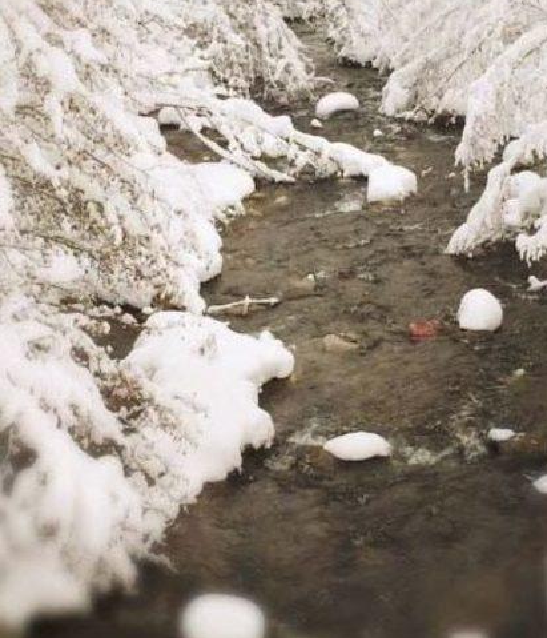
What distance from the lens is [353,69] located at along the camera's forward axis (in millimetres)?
13579

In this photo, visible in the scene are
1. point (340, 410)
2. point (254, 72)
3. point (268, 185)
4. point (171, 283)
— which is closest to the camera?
point (171, 283)

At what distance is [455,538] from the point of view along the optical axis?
440cm

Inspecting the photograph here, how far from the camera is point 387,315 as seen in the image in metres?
6.59

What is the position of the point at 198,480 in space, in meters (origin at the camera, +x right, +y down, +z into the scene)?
(-0.49, 1.04, 4.77)

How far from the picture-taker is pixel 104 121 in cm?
344

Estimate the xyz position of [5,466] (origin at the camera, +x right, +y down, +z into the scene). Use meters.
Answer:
(-1.30, 0.71, 3.52)

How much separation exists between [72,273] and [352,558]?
2.35 meters

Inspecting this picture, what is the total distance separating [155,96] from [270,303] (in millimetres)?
3111

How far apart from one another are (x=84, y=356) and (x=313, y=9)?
40.0 feet

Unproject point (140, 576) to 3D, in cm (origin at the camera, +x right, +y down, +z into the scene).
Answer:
(-73, 140, 404)

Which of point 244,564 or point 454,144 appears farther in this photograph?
point 454,144

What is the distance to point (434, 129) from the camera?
10.5 metres

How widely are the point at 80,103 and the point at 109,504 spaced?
192 centimetres

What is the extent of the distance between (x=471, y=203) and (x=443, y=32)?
2.00m

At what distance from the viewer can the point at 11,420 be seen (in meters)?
3.15

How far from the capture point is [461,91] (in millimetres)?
9146

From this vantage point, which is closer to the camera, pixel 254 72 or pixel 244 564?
pixel 244 564

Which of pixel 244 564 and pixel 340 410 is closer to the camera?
pixel 244 564

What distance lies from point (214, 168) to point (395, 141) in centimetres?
282

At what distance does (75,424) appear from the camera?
3563mm

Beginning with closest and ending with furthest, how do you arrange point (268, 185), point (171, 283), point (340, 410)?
point (171, 283)
point (340, 410)
point (268, 185)

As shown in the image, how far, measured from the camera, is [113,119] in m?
3.42
